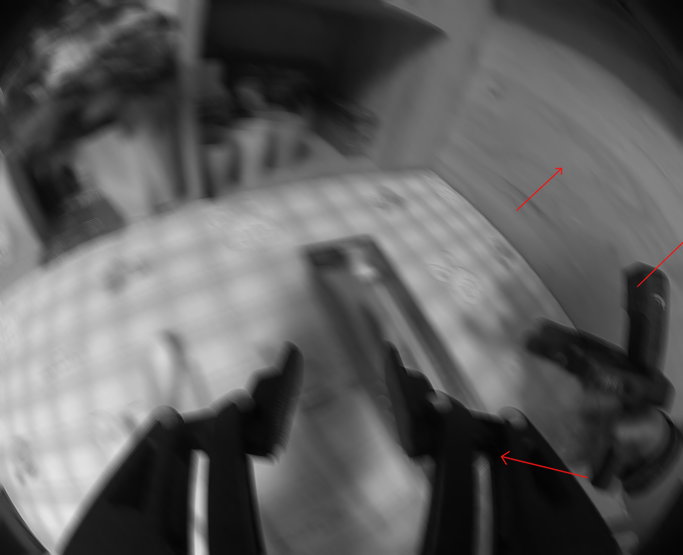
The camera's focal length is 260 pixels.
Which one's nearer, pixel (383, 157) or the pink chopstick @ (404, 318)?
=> It's the pink chopstick @ (404, 318).
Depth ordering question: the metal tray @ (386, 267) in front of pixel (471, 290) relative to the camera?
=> Yes
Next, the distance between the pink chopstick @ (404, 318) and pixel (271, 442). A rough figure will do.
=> Somewhere around 24 cm.
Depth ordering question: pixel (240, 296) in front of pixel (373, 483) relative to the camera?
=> No
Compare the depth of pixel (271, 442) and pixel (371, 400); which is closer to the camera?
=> Looks like pixel (271, 442).
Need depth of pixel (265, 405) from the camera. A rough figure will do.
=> Close to 8 cm.
